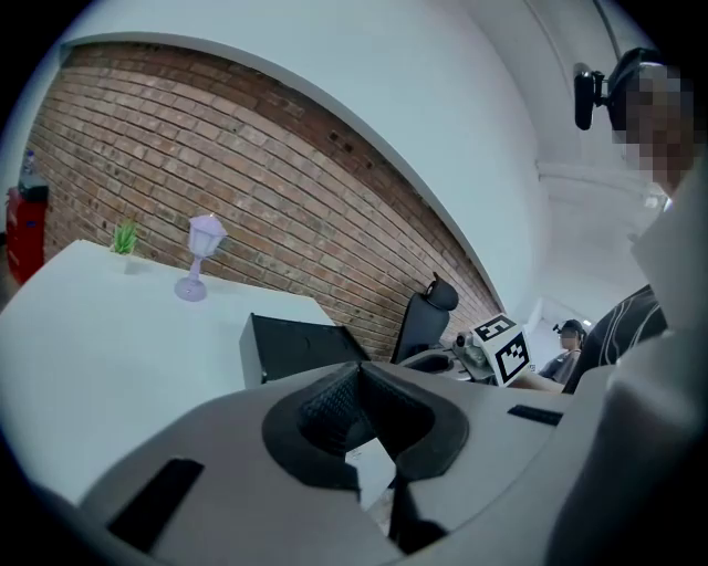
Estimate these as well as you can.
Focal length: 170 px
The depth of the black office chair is 836 millimetres.
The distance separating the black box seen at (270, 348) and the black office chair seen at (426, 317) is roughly 795 millimetres.
